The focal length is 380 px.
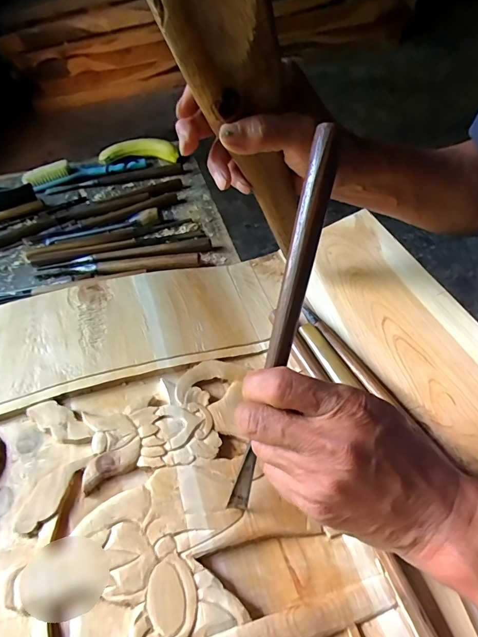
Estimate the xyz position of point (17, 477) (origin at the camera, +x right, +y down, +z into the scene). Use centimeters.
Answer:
(-16.9, 12.1, 29.1)

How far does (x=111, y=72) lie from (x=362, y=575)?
9.491 ft

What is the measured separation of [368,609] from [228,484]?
0.391ft

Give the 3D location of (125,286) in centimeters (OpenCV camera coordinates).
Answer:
(-12.8, -3.6, 43.1)

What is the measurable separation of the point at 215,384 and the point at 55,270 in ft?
1.131

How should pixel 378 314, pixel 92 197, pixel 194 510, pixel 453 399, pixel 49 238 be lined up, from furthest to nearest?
pixel 92 197
pixel 49 238
pixel 378 314
pixel 453 399
pixel 194 510

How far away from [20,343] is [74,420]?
11.5 cm

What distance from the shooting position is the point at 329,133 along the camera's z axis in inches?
8.82

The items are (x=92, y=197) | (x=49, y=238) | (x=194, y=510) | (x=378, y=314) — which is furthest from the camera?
(x=92, y=197)

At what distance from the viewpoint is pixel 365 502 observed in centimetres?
21.2

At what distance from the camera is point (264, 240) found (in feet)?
4.344

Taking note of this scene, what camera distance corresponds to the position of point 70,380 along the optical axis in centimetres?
34.3

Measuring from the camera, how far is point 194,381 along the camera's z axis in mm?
354

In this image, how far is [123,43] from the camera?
2.355 m

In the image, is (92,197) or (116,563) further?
(92,197)

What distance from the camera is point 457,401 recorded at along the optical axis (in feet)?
1.075

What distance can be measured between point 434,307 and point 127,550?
0.350 meters

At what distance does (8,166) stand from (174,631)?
2753 millimetres

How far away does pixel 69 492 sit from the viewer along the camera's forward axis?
280 mm

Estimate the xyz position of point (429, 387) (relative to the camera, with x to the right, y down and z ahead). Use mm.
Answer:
(170, 62, 342)

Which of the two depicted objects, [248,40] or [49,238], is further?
[49,238]

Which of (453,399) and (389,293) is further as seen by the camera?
(389,293)

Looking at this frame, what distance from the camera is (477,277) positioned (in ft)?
3.784
